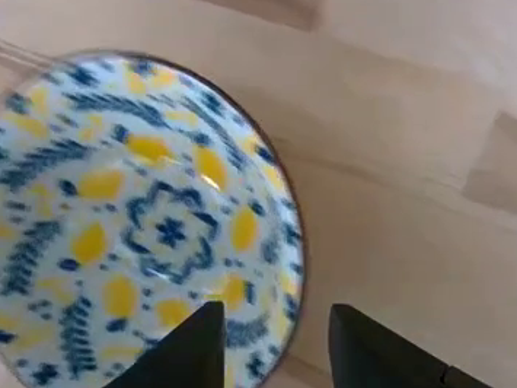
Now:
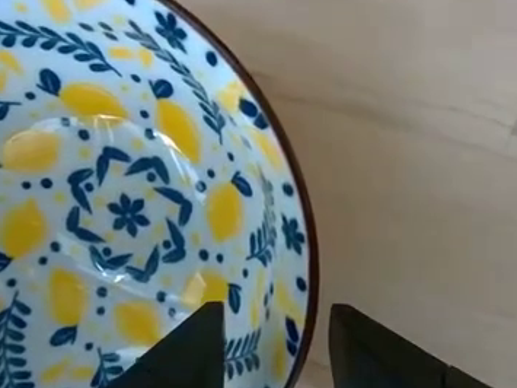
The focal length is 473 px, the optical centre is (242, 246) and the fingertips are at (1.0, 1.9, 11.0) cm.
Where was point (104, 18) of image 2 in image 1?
[167, 93]
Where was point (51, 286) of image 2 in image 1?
[108, 287]
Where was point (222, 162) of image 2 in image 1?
[243, 192]
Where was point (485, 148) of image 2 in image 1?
[442, 204]
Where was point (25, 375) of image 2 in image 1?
[87, 351]
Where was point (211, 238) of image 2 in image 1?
[233, 249]
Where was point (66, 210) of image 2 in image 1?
[123, 229]
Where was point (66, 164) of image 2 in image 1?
[126, 193]
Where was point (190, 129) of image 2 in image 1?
[220, 168]
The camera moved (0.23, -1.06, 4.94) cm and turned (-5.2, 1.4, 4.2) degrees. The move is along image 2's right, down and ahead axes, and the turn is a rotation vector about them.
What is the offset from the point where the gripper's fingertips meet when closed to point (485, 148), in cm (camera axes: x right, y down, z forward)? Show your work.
Same point in image 1: (442, 204)
Lens distortion: small
Without the rotation = (442, 204) rotated by (5.2, -1.4, -4.2) degrees = (426, 147)
Shift in x = 426 - 485 = -59 px
Pixels from centre = 426 - 242 = 184 px
Depth = (focal length * move right - pixels from centre * move ahead) / shift = (473 * 0.23 - 184 * 4.94) / (-59) = (108.79 - 908.96) / (-59) = -800.17 / (-59) = 13.6 cm
Right of the camera = (x - centre x) * depth / focal length = (485 - 242) * 13.6 / 473 = 7.0 cm
Down from the camera = (y - centre y) * depth / focal length = (148 - 246) * 13.6 / 473 = -2.8 cm
Offset = (right, down, depth) - fingertips = (7.0, -2.8, 13.6) - (1.0, 1.9, 11.0) = (6.0, -4.7, 2.6) cm
Would the fingertips close on that exact spot? no
